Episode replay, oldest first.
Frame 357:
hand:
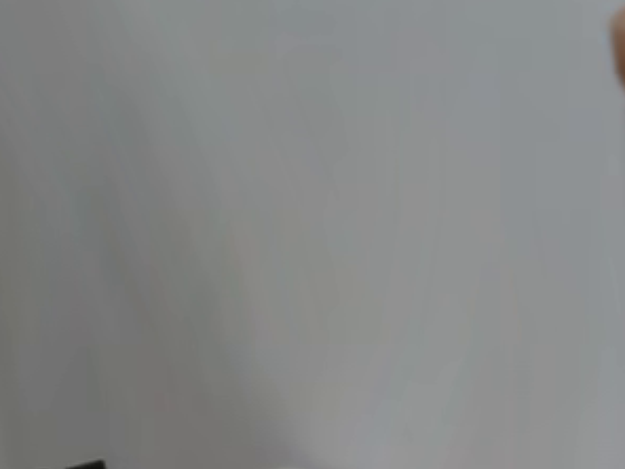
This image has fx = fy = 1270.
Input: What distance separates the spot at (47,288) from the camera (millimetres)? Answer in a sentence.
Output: In this image, the depth of the spot at (47,288) is roughly 1181mm.
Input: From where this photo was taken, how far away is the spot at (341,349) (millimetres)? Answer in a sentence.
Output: The distance between the camera and the spot at (341,349) comes out to 837mm.
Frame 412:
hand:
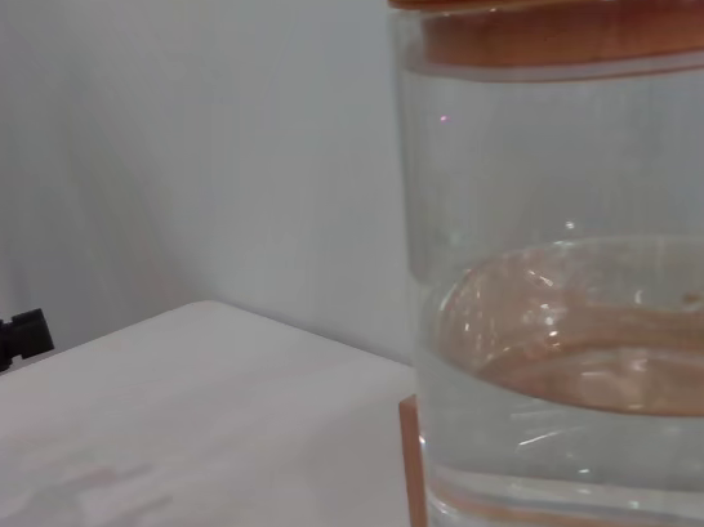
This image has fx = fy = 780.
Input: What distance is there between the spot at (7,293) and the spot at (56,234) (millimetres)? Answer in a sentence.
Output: The actual distance between the spot at (7,293) and the spot at (56,234) is close to 235mm.
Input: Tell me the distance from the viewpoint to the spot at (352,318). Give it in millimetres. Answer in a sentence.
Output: The photo places the spot at (352,318) at a depth of 684mm.
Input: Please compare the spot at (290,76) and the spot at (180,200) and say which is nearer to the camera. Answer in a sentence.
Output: Weighing the spot at (290,76) against the spot at (180,200) for camera distance, the nearer is the spot at (290,76).
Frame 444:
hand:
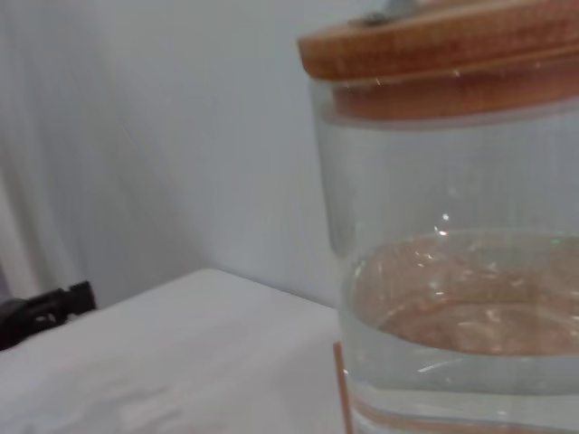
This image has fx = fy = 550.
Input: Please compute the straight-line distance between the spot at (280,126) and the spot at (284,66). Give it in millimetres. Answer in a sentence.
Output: The distance from the spot at (280,126) to the spot at (284,66) is 71mm.
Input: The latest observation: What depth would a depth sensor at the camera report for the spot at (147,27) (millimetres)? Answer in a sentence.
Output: Relative to the camera, the spot at (147,27) sits at a depth of 786mm.
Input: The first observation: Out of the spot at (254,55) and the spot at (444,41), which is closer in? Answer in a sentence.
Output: From the camera's viewpoint, the closer of the spot at (254,55) and the spot at (444,41) is the spot at (444,41).
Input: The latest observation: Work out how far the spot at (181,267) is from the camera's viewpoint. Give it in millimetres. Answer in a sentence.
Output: As far as I can tell, the spot at (181,267) is 934mm from the camera.
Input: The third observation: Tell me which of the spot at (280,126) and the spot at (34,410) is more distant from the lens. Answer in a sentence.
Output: Between the spot at (280,126) and the spot at (34,410), the object deeper in the scene is the spot at (280,126).
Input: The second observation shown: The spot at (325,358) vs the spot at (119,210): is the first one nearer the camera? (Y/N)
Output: Y
